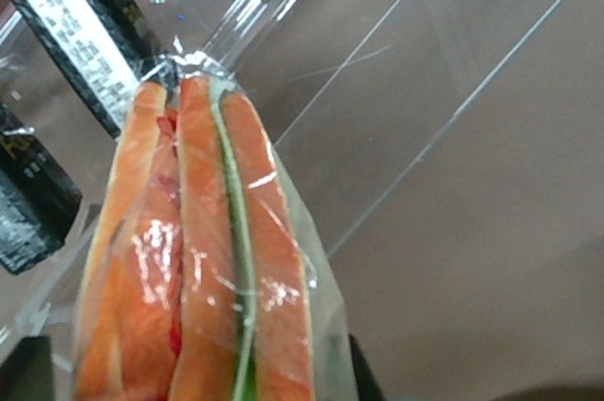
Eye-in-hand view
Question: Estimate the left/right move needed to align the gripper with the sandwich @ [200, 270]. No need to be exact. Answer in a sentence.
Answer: For the fingers to line up with the sandwich @ [200, 270], the hand should shift 3 millimeters to the right.

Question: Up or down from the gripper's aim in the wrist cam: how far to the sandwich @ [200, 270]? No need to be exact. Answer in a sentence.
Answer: The gripper's vertical error to the sandwich @ [200, 270], expressed in its own frame, is 30 millimeters up.

